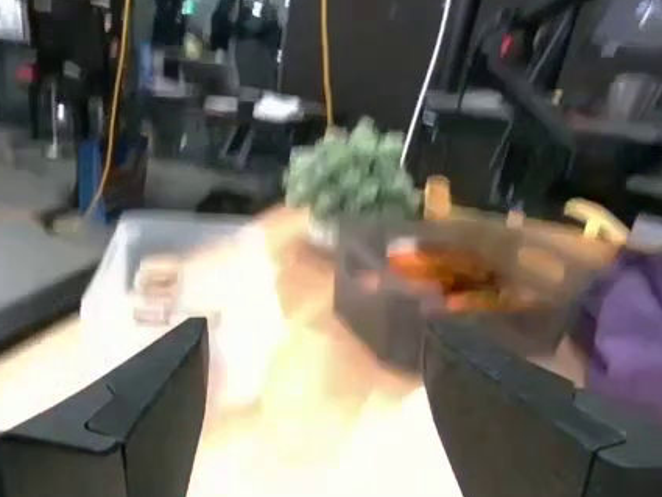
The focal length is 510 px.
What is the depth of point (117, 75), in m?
2.373
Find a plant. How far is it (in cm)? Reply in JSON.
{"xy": [348, 179], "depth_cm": 52.8}
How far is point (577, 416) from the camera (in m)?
0.064
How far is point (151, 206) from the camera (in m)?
3.387
